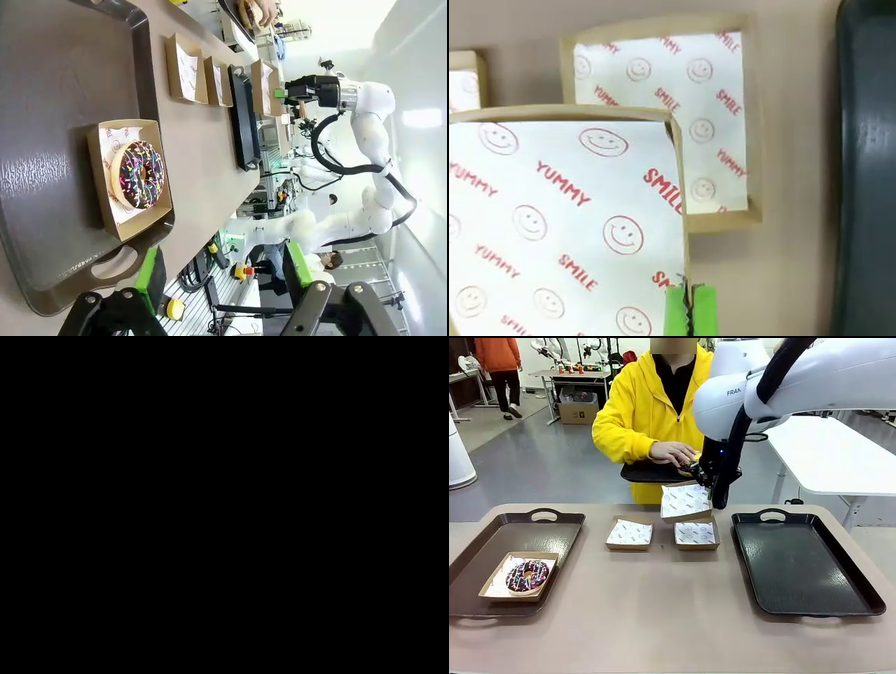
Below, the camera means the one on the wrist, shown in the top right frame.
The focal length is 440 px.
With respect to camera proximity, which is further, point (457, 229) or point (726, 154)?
point (726, 154)

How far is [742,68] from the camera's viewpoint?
309 mm

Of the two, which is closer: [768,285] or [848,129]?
[848,129]

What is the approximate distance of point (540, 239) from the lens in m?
0.166

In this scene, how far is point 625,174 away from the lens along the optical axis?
0.500ft

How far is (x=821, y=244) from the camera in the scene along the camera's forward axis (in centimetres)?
33.0

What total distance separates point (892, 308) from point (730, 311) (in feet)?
0.454

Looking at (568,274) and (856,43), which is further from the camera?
(856,43)

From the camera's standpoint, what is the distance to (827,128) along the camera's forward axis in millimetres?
314

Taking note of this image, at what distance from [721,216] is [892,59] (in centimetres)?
17.6

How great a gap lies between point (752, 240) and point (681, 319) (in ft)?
0.715

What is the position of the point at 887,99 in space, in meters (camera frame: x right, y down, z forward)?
(0.159, -0.053, 0.297)

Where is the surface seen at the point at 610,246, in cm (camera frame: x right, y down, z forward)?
(-2.3, 2.9, 16.2)

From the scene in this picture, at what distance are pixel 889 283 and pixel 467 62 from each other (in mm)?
389

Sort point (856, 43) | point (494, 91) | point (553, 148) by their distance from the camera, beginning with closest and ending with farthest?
point (553, 148) → point (856, 43) → point (494, 91)

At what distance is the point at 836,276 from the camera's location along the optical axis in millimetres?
319

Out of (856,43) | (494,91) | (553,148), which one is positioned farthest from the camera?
(494,91)

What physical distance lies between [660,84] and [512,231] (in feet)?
0.591

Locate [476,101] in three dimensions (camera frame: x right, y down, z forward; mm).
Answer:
(-159, -56, 331)

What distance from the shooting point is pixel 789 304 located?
342 millimetres

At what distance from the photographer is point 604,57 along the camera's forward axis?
314mm

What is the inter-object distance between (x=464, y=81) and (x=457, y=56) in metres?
0.023

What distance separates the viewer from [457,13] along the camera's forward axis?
32.8cm
